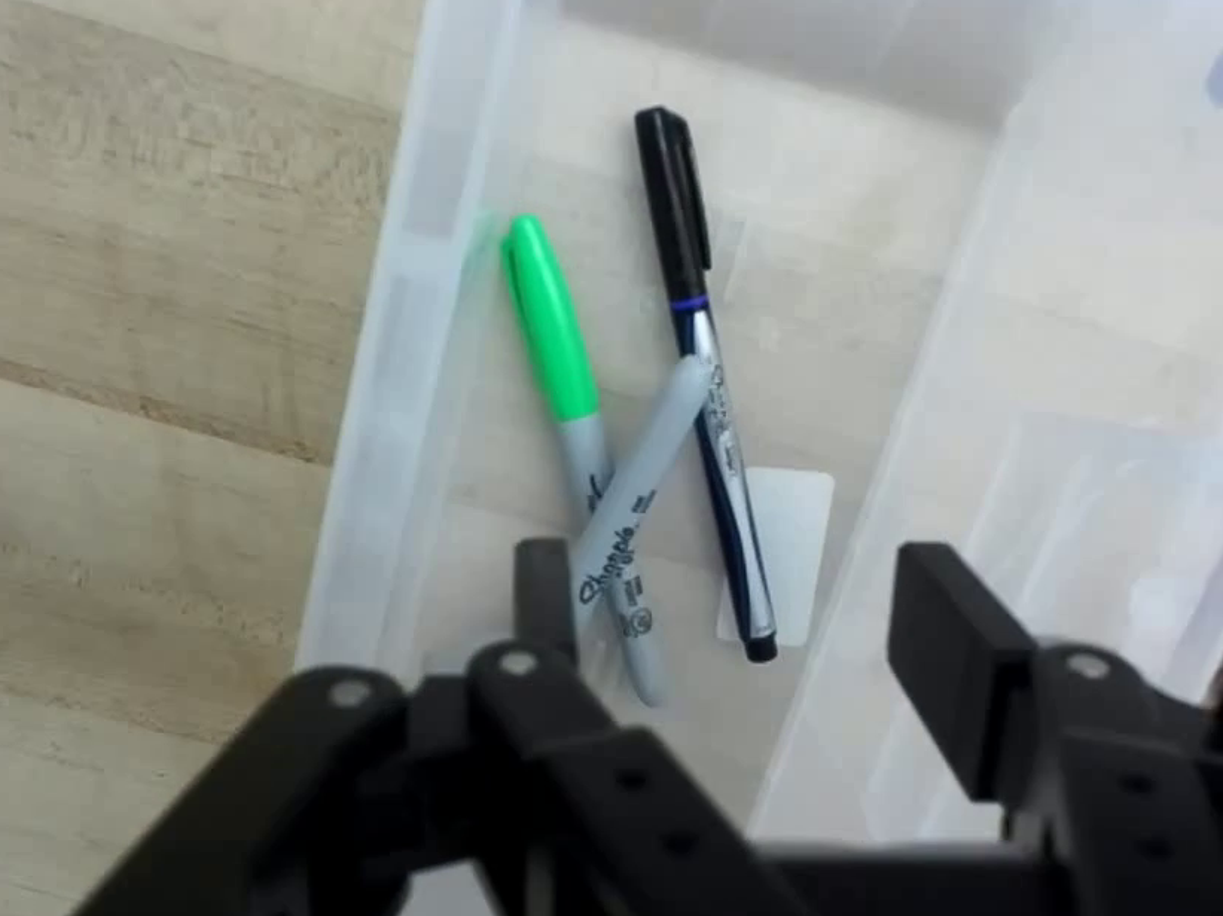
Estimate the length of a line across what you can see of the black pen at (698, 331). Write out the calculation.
Actual size: about 14.4 cm
Edges: (658, 108), (759, 662)
Size in pixels = sqrt((759 - 658)^2 + (662 - 108)^2) = 563 px
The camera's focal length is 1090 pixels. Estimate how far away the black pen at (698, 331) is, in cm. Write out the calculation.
Distance from the camera = focal length * actual size / size in pixels = 1090 * 14.4 / 563 = 27.9 cm
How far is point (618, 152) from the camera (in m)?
0.27
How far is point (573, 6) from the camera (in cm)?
25.6
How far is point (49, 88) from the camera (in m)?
0.26
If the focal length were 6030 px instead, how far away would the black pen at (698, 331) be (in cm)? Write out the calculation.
Distance from the camera = focal length * actual size / size in pixels = 6030 * 14.4 / 563 = 154.2 cm
